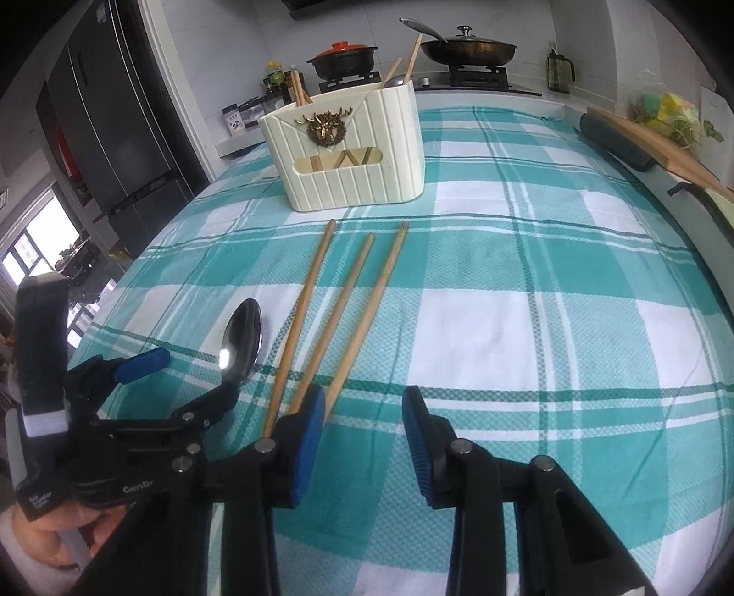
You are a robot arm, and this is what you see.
Report the point-to-point distance between the spot at pixel (522, 165) and the spot at pixel (406, 262).
(A) 0.256 m
(B) 0.405 m
(C) 0.640 m
(D) 1.013 m
A
Out of the spot at pixel (495, 353) and the spot at pixel (300, 290), which one is the farther away?
(A) the spot at pixel (300, 290)
(B) the spot at pixel (495, 353)
A
which one closer to camera, the spot at pixel (406, 262) or the spot at pixel (475, 295)?
(A) the spot at pixel (475, 295)
(B) the spot at pixel (406, 262)
A
Of the spot at pixel (335, 289) and the spot at pixel (522, 165), which has the smaller depth?
(A) the spot at pixel (335, 289)
(B) the spot at pixel (522, 165)
A
